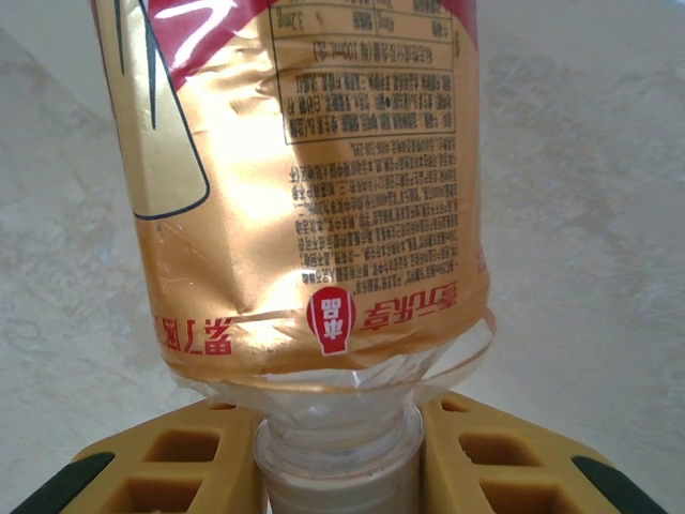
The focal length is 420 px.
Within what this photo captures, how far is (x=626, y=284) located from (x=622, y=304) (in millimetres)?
15

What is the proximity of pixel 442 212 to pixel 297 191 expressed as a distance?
2.6 cm

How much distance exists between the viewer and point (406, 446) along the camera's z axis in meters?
0.067

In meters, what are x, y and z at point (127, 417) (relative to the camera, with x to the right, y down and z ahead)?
(-0.139, 0.107, 0.274)

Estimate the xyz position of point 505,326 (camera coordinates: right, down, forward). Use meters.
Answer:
(0.109, 0.047, 0.276)

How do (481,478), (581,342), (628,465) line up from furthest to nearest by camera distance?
(581,342)
(628,465)
(481,478)

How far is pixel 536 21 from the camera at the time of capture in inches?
15.03

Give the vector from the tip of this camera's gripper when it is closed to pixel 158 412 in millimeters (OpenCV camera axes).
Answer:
(-119, 69, 180)

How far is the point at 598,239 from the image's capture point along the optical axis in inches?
11.56

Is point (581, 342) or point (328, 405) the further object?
point (581, 342)

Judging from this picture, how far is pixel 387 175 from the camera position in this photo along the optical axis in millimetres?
65

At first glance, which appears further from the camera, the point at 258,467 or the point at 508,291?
the point at 508,291

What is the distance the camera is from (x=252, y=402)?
6.4 centimetres

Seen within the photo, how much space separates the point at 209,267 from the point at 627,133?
37.2cm

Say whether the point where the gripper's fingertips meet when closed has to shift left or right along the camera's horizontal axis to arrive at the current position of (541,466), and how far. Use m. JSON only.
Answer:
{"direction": "right", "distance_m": 0.028}

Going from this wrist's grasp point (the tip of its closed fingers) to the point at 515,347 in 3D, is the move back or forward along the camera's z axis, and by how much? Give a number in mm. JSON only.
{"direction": "forward", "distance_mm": 176}

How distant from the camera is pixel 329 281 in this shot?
62 mm

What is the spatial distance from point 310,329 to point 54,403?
30.4cm

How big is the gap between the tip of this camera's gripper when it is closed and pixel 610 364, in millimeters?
239

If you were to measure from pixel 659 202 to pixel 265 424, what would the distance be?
34.0 cm

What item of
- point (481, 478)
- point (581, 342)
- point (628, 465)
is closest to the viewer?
point (481, 478)

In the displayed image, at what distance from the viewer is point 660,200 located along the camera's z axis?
0.987ft

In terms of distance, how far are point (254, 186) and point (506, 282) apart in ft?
0.857

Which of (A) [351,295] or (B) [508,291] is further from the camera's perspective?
(B) [508,291]

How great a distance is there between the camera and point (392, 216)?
6.6 cm

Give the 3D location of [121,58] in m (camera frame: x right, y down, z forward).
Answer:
(-0.030, -0.027, 0.058)

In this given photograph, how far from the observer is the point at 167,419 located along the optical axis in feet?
0.238
